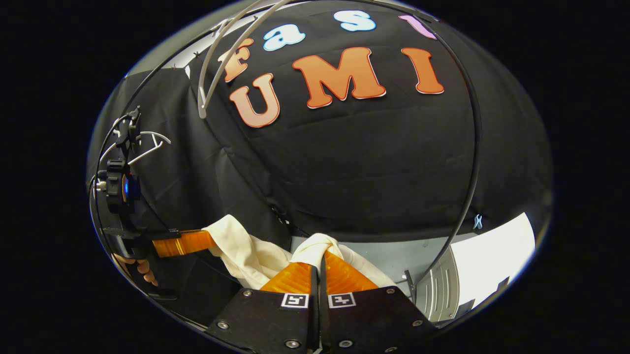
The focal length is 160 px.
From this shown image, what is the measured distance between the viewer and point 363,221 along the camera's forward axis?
1003 millimetres

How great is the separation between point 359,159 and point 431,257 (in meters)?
1.055

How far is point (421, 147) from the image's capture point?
621 mm

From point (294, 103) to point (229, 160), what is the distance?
0.572 metres

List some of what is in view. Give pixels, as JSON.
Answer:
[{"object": "black rail", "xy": [476, 123]}, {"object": "garment", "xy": [315, 246]}]

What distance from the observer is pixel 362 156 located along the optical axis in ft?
2.427

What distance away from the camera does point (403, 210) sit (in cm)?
86.3

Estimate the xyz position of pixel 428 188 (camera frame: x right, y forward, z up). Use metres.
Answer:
(0.631, 0.729, -0.045)

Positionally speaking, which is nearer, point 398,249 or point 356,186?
point 356,186

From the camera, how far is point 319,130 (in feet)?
2.349

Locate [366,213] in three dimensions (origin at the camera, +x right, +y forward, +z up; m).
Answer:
(0.319, 0.955, -0.232)

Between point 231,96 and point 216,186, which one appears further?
point 216,186

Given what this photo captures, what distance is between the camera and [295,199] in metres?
1.042

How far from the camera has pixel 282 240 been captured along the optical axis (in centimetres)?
125.2

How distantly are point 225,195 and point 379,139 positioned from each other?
3.153 ft

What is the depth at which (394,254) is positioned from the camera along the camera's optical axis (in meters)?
1.035

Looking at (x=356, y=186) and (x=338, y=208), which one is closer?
(x=356, y=186)

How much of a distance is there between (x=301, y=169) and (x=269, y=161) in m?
0.206
